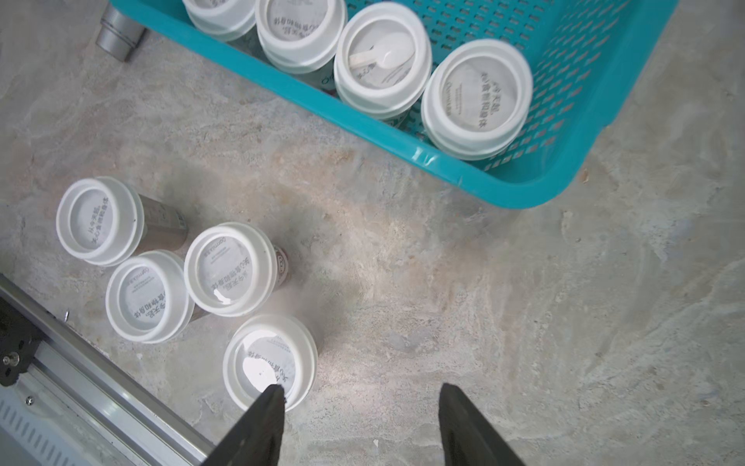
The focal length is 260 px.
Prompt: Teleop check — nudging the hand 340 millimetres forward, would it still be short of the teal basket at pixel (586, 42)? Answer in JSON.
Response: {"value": false}

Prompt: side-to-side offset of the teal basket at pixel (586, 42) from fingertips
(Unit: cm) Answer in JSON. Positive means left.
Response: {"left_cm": -15.2}

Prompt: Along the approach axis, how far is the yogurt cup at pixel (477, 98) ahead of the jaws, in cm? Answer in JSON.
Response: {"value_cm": 14.7}

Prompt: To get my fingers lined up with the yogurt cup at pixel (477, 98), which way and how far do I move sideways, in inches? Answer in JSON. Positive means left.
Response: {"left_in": -3.2}

